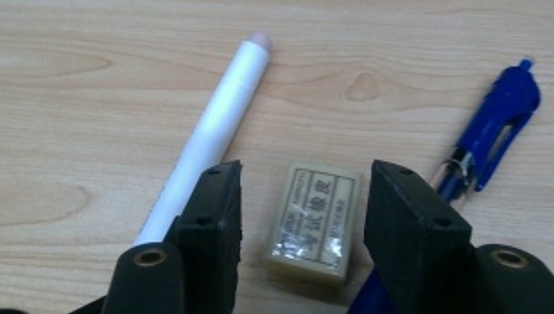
> Going by depth from the camera, is the white pen @ [210, 142] the nearer one relative to the wooden table @ [22, 70]?
yes
> please estimate depth for the surface at [282, 252]
Use a full sentence.
The z-distance from the camera to the surface at [282, 252] is 0.103 meters.
> distance camera the small cream eraser @ [316, 223]
Use a full sentence.
The range from the camera to the small cream eraser @ [316, 223] is 0.107 meters.
> Range to the blue pen @ [488, 131]? Use a full sentence.
Looking through the camera, the blue pen @ [488, 131] is about 0.123 meters away.
> Tell me how far into the scene the surface at [133, 115] sits, measured from the camera. Use a full sentence.
The depth of the surface at [133, 115] is 0.148 meters.
> From the camera, how far is the surface at [81, 103]? Use a full sentence.
Measured from the camera, the surface at [81, 103] is 0.153 meters away.
> Are the camera and the surface at [25, 49] separated by more than 0.11 meters?
yes
